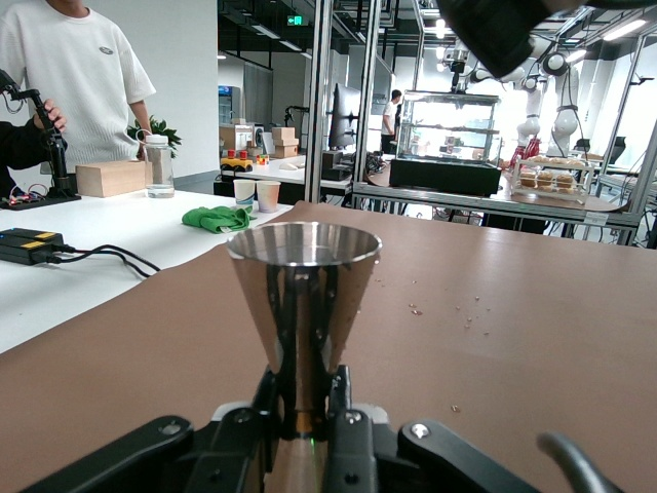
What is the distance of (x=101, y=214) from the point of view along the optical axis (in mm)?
1038

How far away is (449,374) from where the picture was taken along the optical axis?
1.487ft

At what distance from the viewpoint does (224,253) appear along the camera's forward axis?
79.6cm

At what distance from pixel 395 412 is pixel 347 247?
297mm

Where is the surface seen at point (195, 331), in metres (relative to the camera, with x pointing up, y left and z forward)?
(-0.101, 0.172, 0.502)

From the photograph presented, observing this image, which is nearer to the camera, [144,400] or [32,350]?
[144,400]

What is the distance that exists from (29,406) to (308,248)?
367mm

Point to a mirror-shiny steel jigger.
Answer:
[305,298]

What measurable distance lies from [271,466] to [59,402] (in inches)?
13.29

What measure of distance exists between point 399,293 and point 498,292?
185mm

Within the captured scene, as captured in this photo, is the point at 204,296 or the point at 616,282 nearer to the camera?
the point at 204,296

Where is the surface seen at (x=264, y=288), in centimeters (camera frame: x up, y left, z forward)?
(-1.0, 1.9, 11.2)

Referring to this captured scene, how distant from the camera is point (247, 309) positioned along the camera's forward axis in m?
0.568

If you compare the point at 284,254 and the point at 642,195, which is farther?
the point at 642,195

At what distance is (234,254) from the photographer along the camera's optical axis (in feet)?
0.380

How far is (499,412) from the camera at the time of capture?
0.396m

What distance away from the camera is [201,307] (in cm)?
56.5

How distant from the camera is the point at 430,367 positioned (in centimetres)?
46.4
